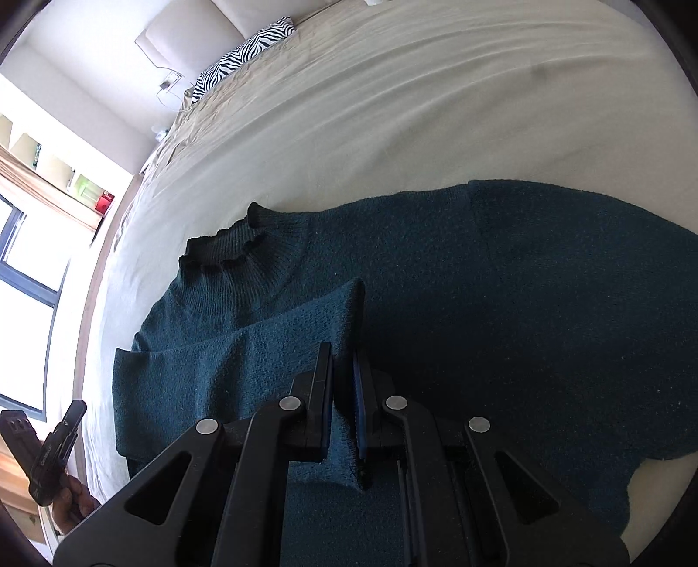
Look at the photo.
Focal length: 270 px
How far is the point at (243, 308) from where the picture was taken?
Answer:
195 mm
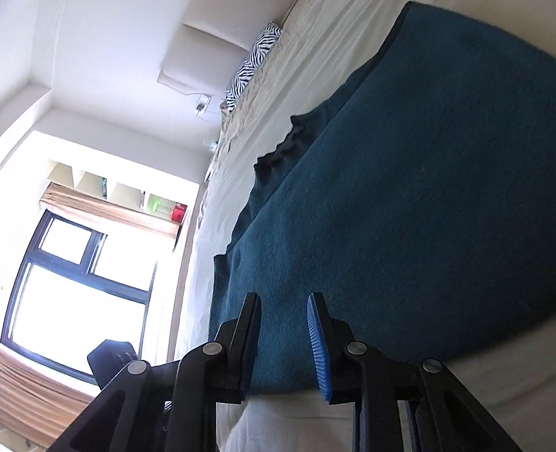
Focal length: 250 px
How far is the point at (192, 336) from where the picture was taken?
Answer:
523 mm
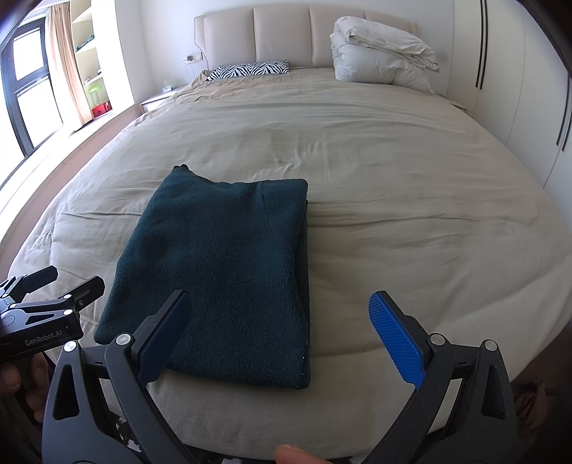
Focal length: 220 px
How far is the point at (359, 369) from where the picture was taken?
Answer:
164 mm
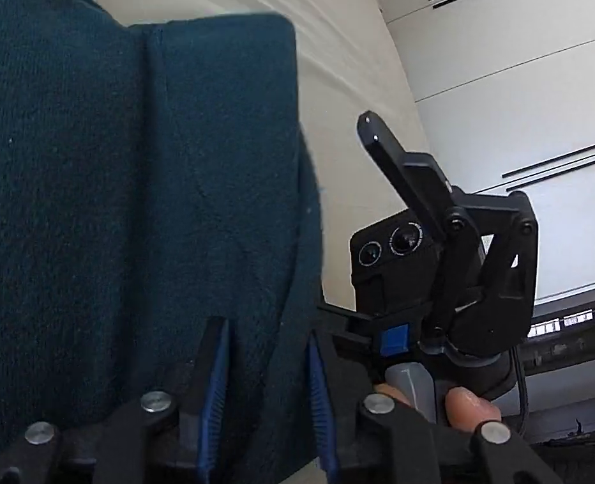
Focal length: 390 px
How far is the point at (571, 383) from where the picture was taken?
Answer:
2578 mm
